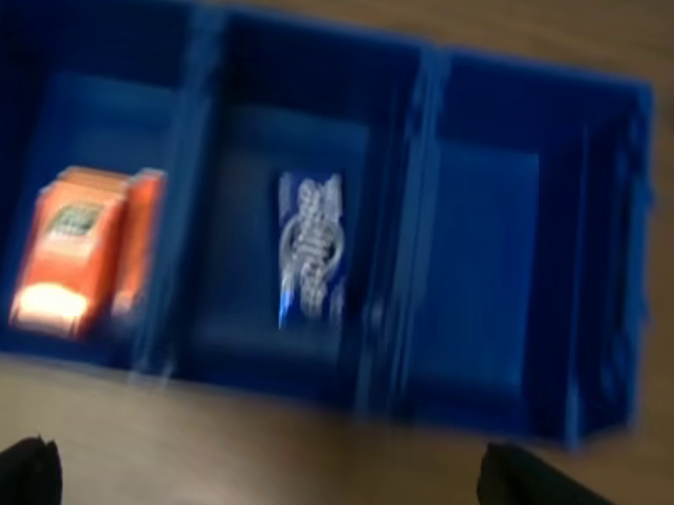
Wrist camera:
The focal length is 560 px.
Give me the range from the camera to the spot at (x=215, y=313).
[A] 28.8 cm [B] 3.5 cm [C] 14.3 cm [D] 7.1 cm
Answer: [A]
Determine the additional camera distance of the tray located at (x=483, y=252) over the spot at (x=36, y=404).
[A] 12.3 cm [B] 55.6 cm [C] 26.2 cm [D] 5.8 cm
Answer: [D]
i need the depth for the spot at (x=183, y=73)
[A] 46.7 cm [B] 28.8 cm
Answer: [B]
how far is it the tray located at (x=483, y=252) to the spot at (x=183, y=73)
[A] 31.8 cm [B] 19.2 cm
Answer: [B]
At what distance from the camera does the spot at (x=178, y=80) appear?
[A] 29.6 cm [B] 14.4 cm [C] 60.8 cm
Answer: [A]
